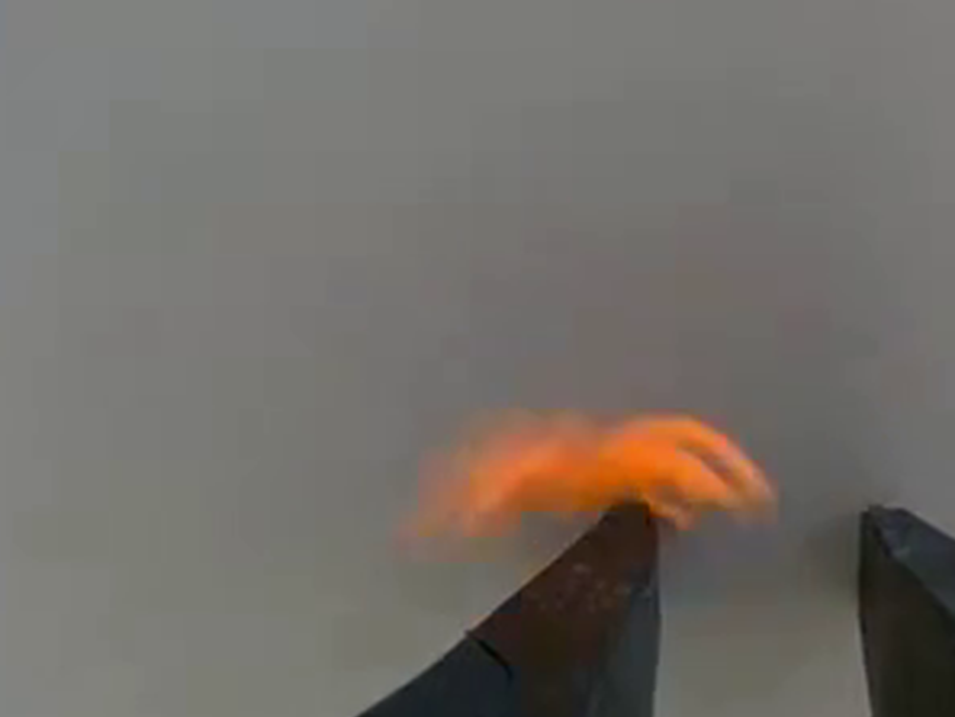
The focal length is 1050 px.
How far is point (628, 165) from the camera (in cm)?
10.8
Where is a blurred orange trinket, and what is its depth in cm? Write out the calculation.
Pixel: (586, 471)
Opposite edges: (430, 477), (758, 465)
Size in the image = sqrt((758 - 430)^2 + (477 - 465)^2) = 328 px
Real size ≈ 3.7 cm
Depth = focal length * real size / size in the image = 1050 * 3.7 / 328 = 11.8 cm
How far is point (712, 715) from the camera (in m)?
0.122
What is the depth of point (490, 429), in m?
0.116
